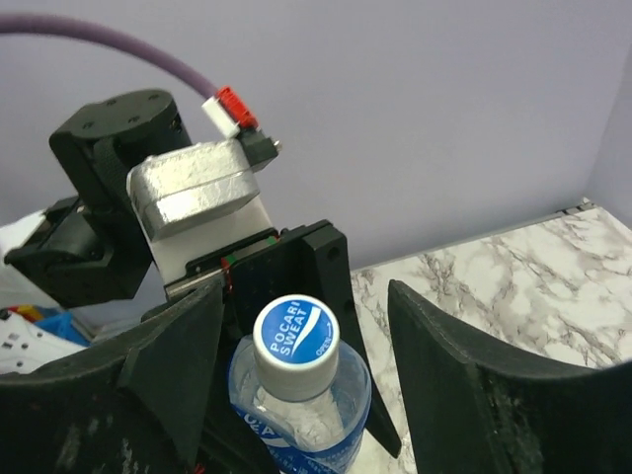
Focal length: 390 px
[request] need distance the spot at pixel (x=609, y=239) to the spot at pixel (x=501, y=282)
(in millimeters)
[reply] 222 millimeters
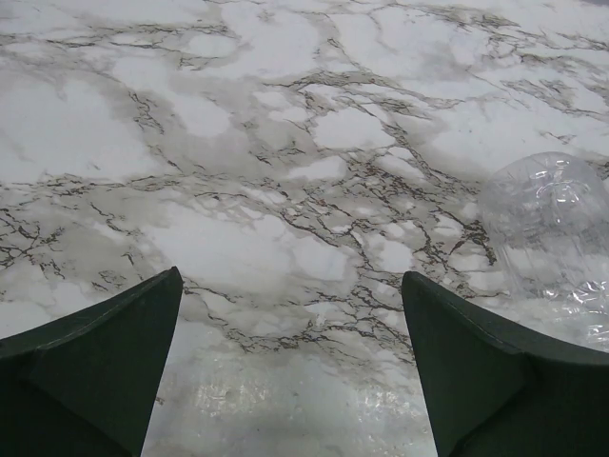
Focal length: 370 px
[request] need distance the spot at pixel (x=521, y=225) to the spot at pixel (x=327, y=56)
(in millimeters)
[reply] 193 millimeters
